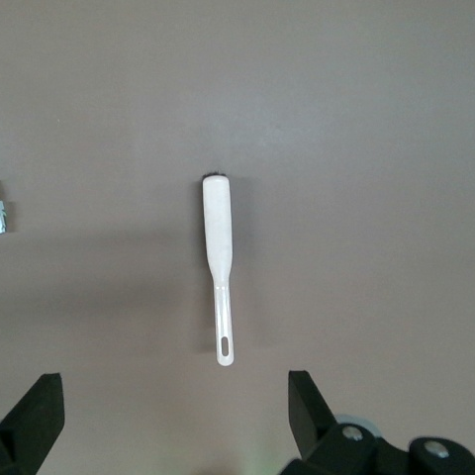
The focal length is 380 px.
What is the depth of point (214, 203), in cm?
55.5
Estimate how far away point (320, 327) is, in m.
0.64
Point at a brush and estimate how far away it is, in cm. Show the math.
Pixel: (217, 212)
Opposite edges: (215, 172), (225, 365)
Size in pixels = √((225 - 215)² + (365 - 172)²) = 193 px
True size ≈ 29.3 cm
Depth = focal length · true size / size in pixels = 380 · 29.3 / 193 = 57.7 cm
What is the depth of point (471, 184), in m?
0.60
